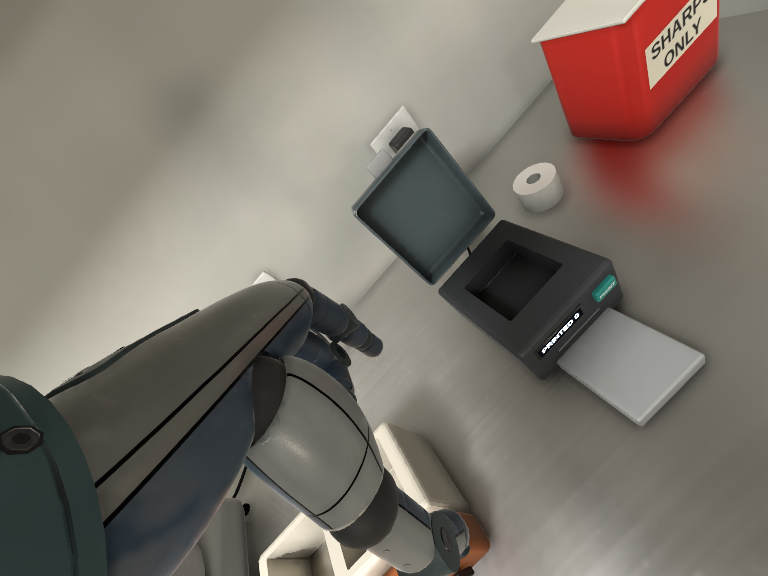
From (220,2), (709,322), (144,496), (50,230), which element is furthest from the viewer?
(50,230)

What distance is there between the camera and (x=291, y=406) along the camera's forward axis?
0.075 m

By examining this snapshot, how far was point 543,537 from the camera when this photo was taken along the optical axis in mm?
288

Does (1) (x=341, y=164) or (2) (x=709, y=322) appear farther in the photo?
(1) (x=341, y=164)

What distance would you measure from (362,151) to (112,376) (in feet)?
1.731

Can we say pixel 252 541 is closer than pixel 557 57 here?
No

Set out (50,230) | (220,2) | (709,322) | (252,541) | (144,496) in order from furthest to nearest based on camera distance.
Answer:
(252,541) > (50,230) > (220,2) > (709,322) > (144,496)

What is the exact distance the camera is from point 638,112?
0.398 m

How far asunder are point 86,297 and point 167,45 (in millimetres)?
354

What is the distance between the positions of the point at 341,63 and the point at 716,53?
19.23 inches

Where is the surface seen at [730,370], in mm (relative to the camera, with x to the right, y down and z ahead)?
(291, 69, 266)

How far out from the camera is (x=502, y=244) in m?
0.392

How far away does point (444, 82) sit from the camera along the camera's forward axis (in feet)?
1.750

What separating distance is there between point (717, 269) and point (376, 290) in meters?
0.471

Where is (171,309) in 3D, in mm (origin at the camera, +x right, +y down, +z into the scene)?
(-341, 35, 509)

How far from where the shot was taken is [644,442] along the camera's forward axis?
0.910 ft

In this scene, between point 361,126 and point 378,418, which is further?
point 361,126

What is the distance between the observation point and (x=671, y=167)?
0.384 m

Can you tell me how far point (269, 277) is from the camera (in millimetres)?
548

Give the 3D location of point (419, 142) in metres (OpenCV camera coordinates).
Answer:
(0.042, -0.172, 0.374)

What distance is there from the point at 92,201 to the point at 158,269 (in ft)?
0.373

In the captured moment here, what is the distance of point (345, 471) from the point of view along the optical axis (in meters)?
0.080

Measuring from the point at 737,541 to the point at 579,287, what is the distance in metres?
0.206
